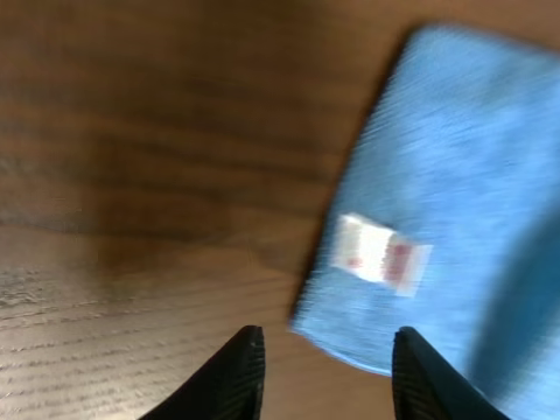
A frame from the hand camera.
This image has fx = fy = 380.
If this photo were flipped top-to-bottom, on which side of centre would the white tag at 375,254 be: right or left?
right
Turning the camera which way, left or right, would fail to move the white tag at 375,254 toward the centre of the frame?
left
